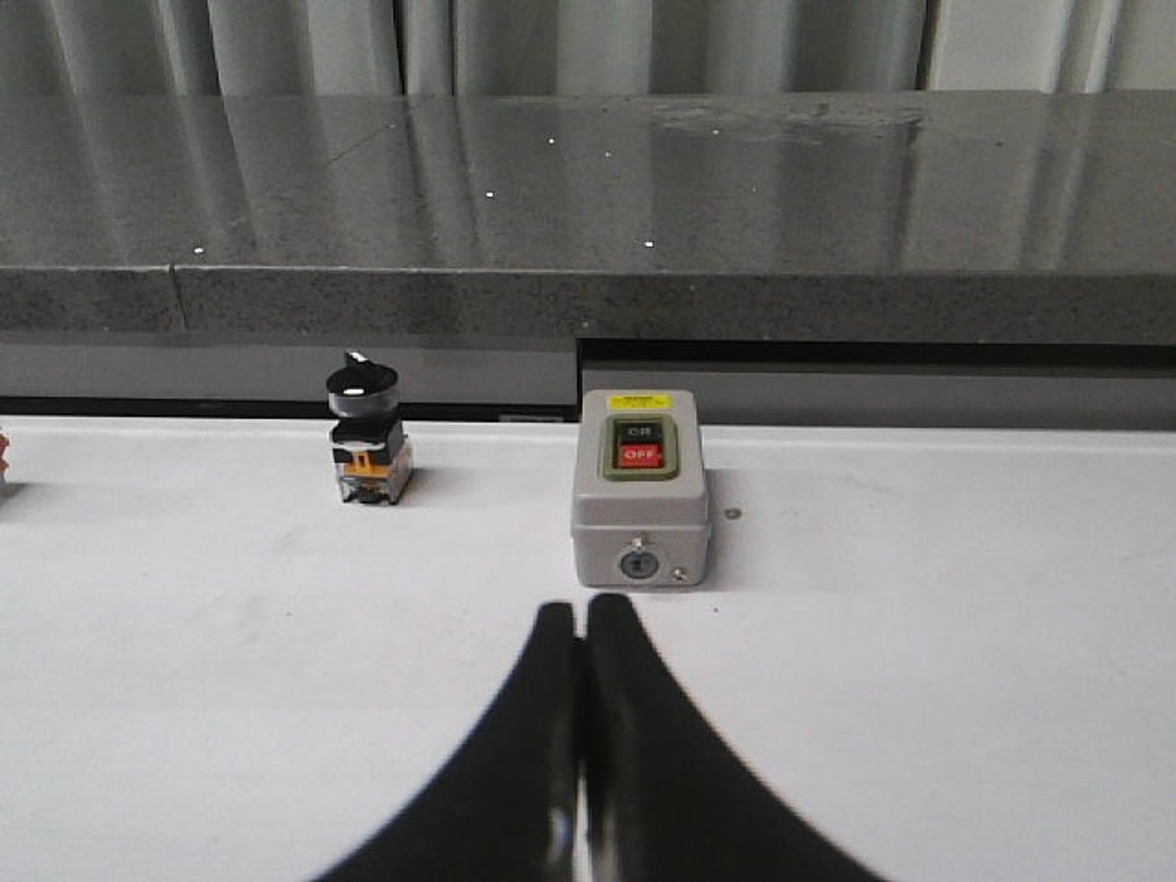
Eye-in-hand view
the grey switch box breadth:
0.055 meters
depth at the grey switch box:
0.373 meters
